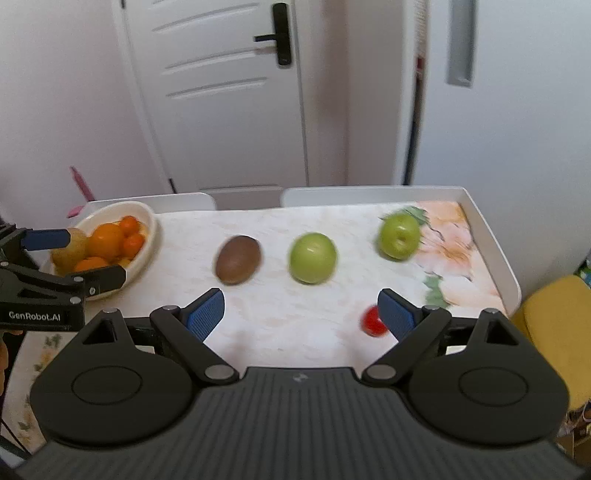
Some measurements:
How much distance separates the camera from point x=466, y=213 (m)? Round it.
0.35 meters.

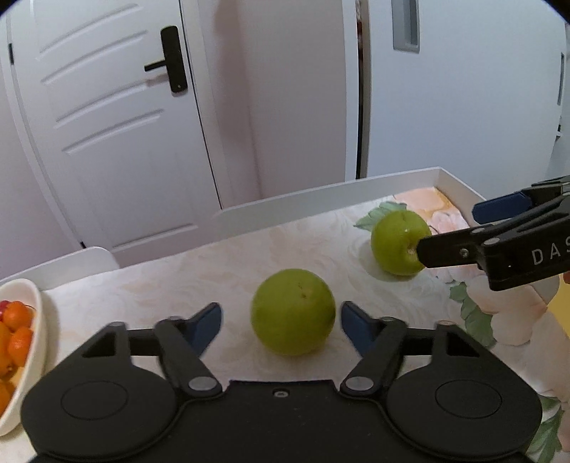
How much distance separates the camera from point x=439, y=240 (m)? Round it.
0.13 meters.

